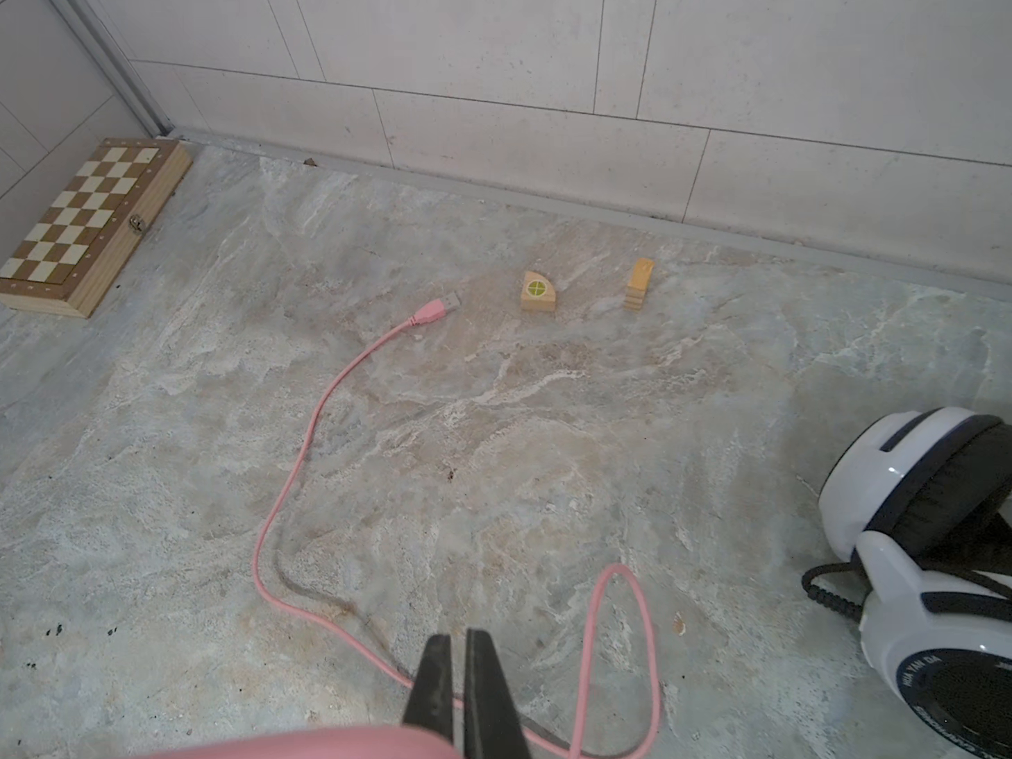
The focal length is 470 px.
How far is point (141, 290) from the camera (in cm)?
51.7
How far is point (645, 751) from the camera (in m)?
0.269
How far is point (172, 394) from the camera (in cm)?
44.4
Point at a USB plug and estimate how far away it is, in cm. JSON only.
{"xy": [436, 307], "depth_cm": 42.8}
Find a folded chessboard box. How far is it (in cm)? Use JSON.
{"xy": [91, 227], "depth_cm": 53.4}
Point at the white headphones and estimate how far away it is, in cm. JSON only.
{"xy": [971, 595], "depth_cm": 20.7}
